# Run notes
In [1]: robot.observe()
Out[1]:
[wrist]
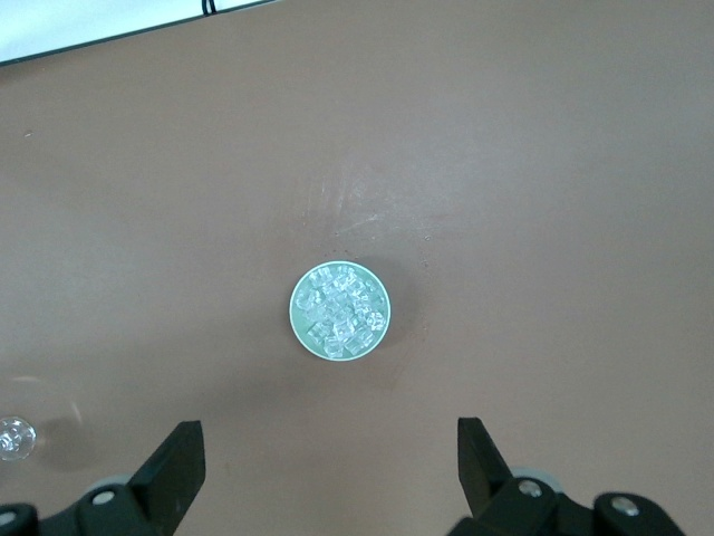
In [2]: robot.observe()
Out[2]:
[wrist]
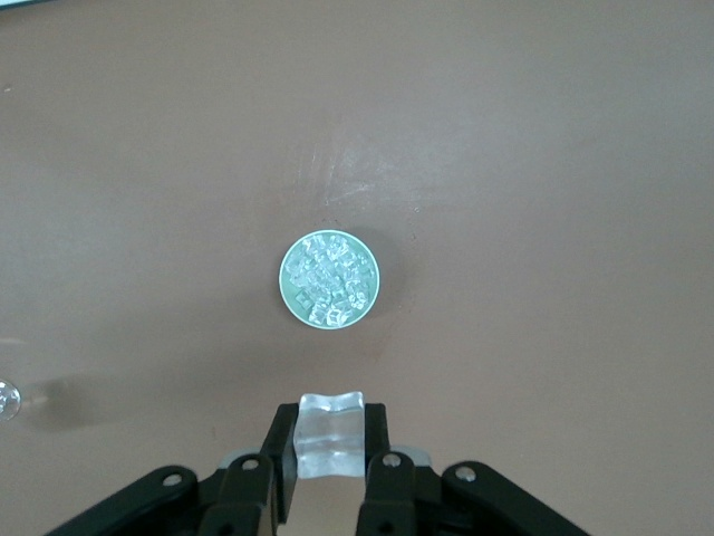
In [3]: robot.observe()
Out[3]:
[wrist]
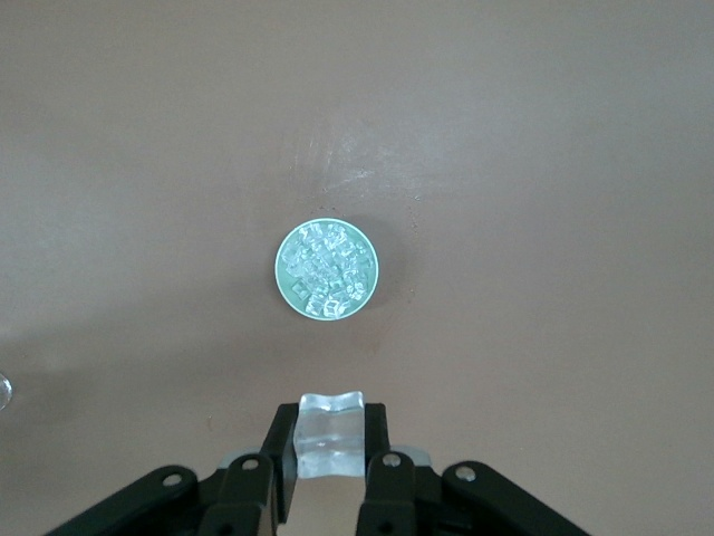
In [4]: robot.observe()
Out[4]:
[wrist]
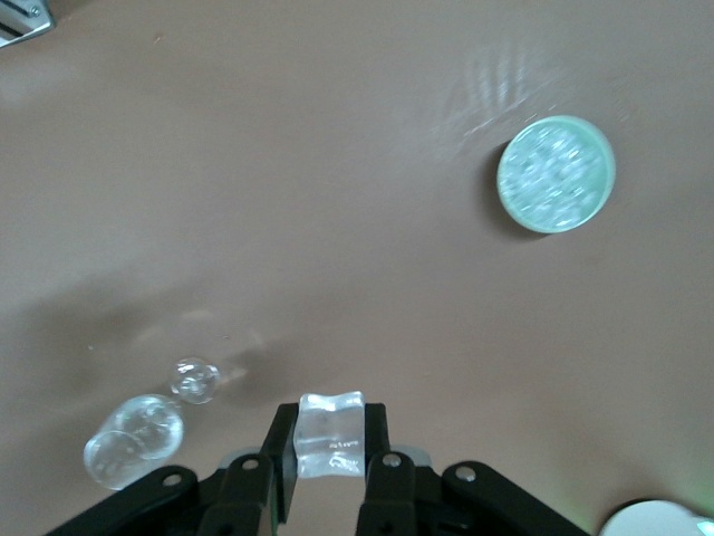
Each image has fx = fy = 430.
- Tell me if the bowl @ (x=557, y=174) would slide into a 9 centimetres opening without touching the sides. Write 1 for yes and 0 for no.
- 0
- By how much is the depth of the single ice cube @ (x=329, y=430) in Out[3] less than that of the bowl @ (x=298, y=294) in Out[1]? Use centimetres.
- 43.5 centimetres
